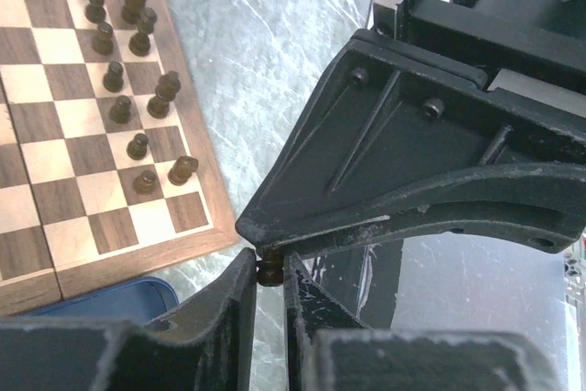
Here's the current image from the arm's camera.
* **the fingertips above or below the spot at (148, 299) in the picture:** above
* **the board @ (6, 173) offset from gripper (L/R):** left 0.190 m
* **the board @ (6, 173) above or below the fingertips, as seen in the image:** above
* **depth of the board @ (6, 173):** 0.258 m
